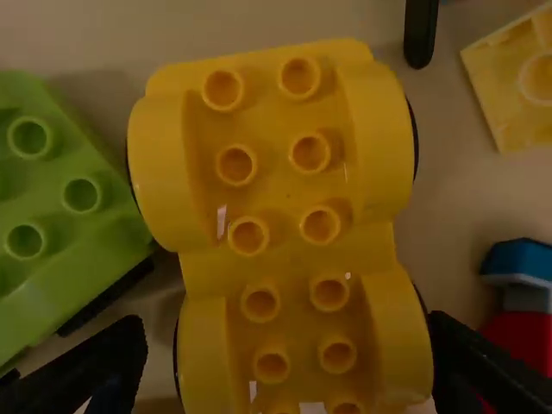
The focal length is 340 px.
the pale yellow block at (517,82) L-R distance from jaws:
2.5 in to the right
the pale yellow block at (517,82) forward offset from the fingertips along the gripper's pointing direction:
1.0 in
the green block at (65,207) left or right of hand:
left
the green block at (65,207) depth from viewpoint:
3.1 in
